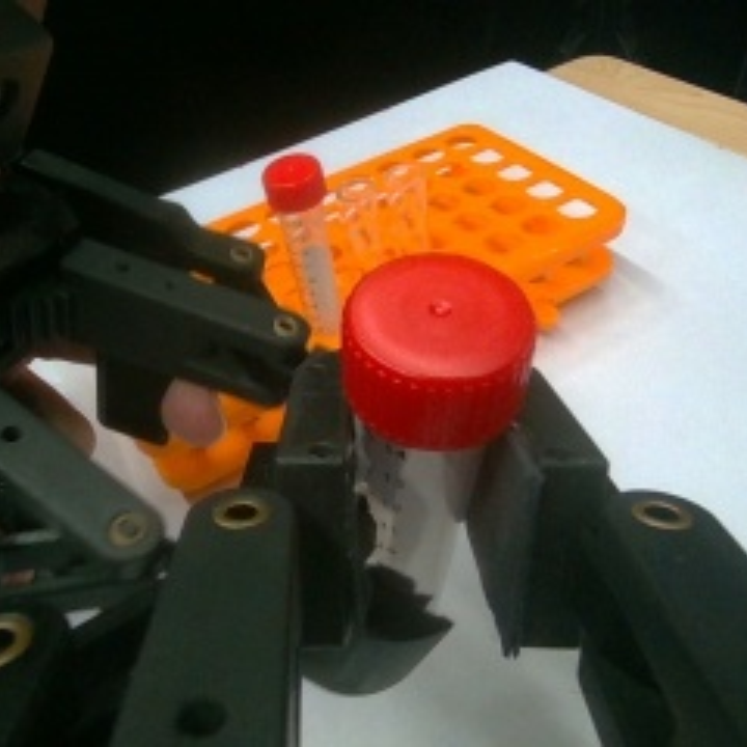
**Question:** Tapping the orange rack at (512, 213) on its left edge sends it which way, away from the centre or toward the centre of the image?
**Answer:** away from the centre

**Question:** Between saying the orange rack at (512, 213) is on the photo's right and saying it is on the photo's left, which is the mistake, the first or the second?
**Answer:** the second

